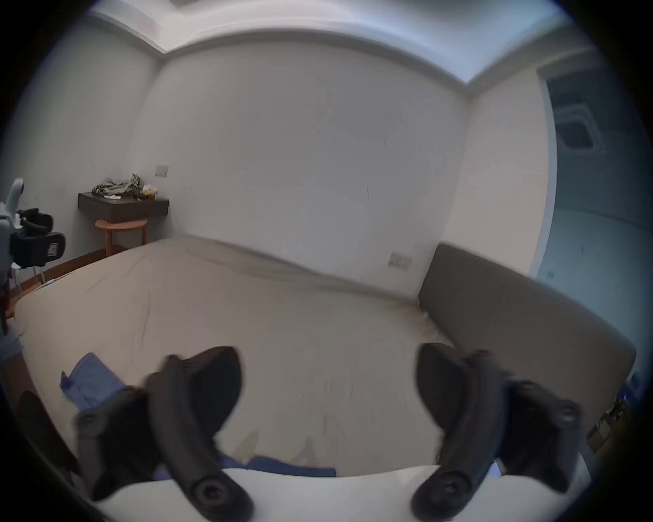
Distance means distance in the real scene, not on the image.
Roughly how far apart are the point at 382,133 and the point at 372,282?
112.7 cm

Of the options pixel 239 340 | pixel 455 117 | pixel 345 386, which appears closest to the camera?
pixel 345 386

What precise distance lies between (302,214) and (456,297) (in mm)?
1147

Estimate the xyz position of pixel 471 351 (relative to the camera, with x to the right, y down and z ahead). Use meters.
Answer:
(0.723, 0.451, 0.721)

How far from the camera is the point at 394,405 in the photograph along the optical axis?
46.8 centimetres

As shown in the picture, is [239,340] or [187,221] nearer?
[239,340]

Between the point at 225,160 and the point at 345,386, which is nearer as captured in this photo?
the point at 345,386

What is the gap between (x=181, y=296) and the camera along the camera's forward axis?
2.128 feet

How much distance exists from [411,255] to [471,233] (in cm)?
48.8

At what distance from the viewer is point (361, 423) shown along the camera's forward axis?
39.4 cm

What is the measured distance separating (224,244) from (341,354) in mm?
1207

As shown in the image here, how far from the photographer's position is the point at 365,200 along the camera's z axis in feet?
4.26

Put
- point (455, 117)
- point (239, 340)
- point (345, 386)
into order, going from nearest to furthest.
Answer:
point (345, 386), point (239, 340), point (455, 117)

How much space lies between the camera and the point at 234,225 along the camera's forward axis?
4.449 feet

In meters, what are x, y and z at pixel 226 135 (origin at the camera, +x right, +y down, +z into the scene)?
(-0.767, -0.977, 1.162)

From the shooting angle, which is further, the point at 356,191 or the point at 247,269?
the point at 356,191

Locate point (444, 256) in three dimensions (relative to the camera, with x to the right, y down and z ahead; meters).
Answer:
(0.842, -0.037, 1.219)

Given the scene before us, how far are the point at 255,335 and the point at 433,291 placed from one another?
1.19 metres

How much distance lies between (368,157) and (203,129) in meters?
1.34

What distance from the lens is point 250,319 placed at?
2.285 ft

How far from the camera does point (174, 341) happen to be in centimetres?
44.3

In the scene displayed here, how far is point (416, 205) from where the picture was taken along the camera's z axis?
4.253 ft

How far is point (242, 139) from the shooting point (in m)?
1.18
